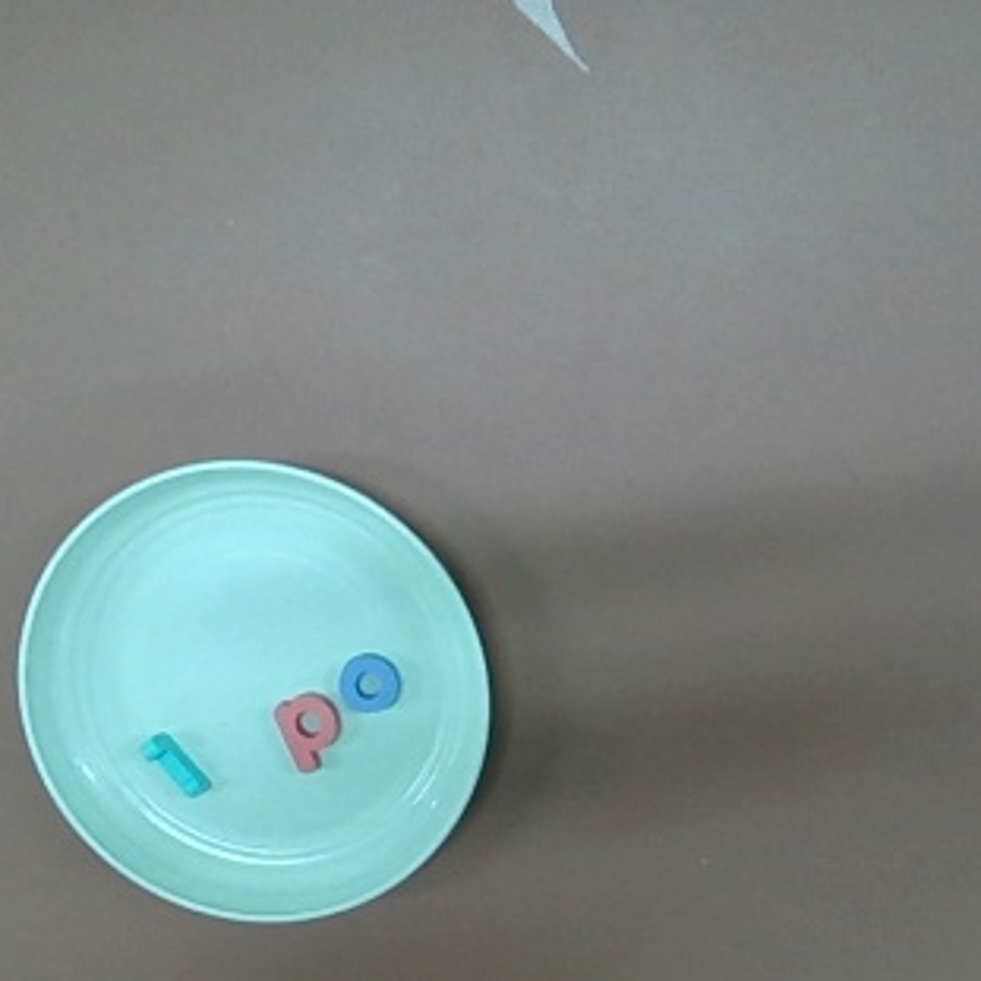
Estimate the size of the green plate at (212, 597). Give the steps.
Real size ≈ 19.8 cm
Edge pixels: (20, 690), (487, 690)
Size in pixels = 487 - 20 = 467 px
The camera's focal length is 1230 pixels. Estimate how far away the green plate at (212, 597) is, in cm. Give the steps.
Depth = focal length × real size / size in pixels = 1230 × 19.8 / 467 = 52.1 cm
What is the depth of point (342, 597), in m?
0.51
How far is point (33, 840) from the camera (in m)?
0.56
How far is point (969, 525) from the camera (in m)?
0.48
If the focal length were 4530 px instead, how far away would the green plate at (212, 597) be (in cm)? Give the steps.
Depth = focal length × real size / size in pixels = 4530 × 19.8 / 467 = 192.1 cm
